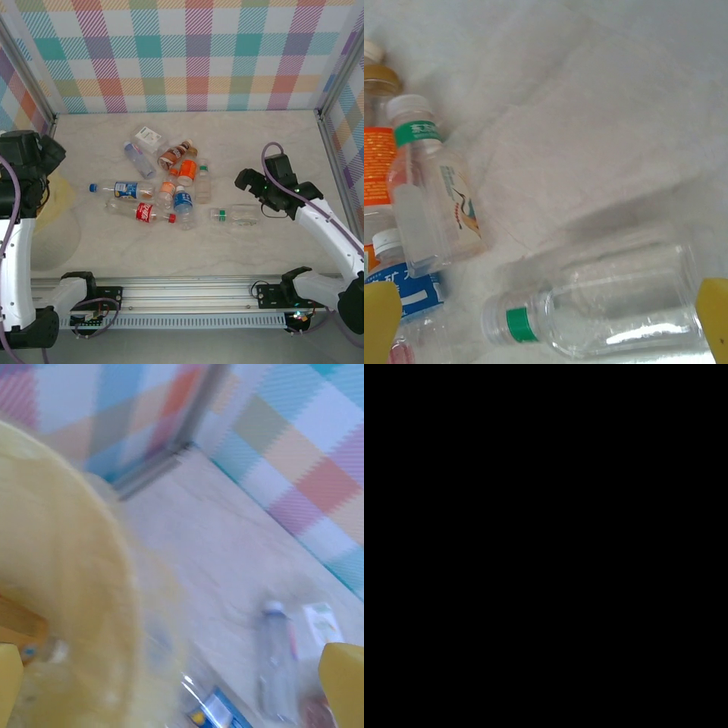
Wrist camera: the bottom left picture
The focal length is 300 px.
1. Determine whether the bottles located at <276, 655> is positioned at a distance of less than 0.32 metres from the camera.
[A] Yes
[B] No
B
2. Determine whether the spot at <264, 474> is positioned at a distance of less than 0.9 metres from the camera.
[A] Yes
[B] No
A
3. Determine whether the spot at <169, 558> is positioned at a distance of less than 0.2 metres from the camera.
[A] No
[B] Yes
A
